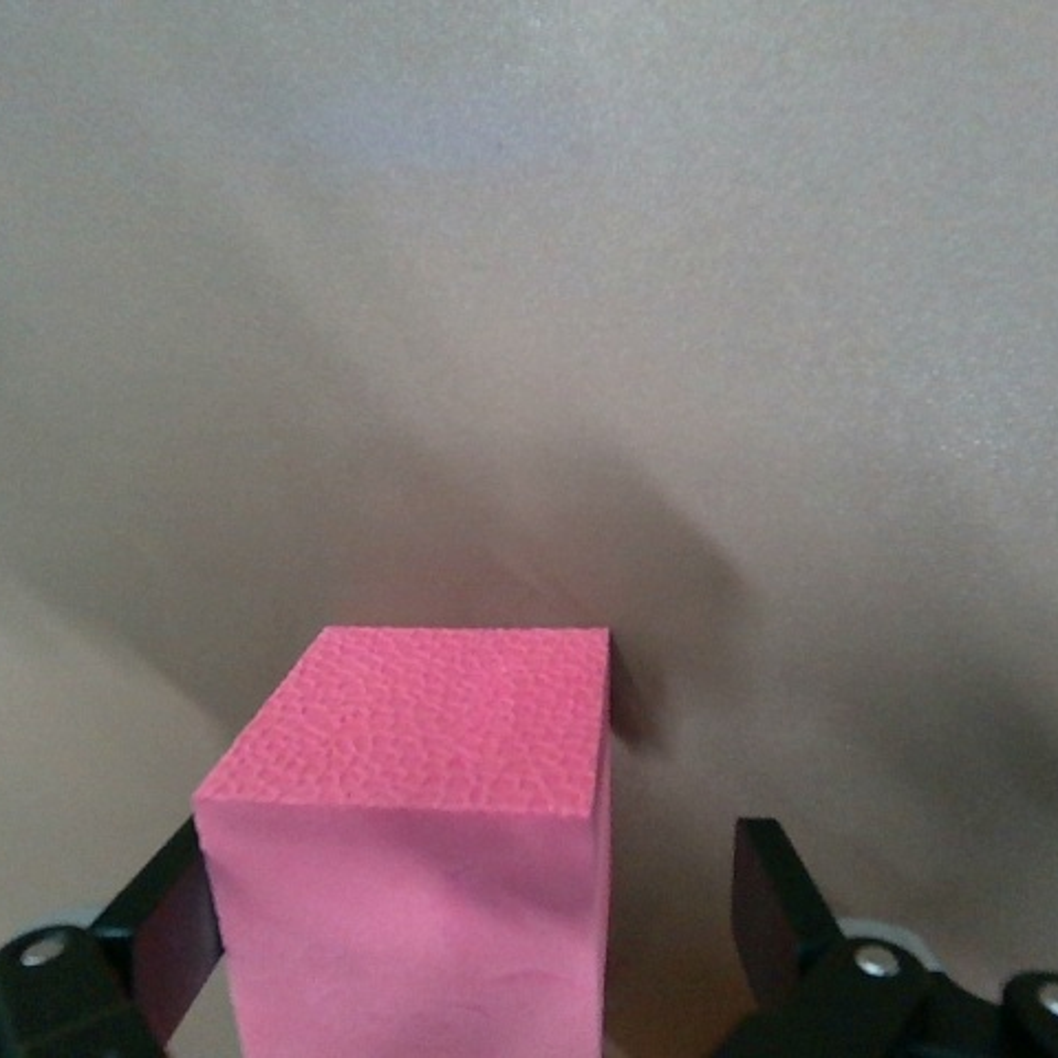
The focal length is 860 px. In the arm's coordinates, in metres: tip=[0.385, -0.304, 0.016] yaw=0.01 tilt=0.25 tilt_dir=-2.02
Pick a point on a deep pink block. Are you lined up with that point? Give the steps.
Deep pink block: pixel (406, 814)
Going straight down, the gripper lands at: (488, 861)
Error right in the picture ≈ -0.005 m
Error up in the picture ≈ 0.035 m
Picture right, in the arm's axes = (cos(yaw), sin(yaw)) = (cos(0.01), sin(0.01)) = (1.000, 0.010)
Picture up, in the arm's axes = (-sin(yaw), cos(yaw)) = (-0.010, 1.000)
Move = error right · picture right + error up · picture up = -0.005 · (1.000, 0.010) + 0.035 · (-0.010, 1.000) = (-0.005, 0.035) m
New position = tip + move = (0.385, -0.304) + (-0.005, 0.035) = (0.380, -0.269) m
Length of the move = √((-0.005)² + 0.035²) = 0.035 m
Lined up (within 0.02 m)? 0.035 ≥ 0.02, so no
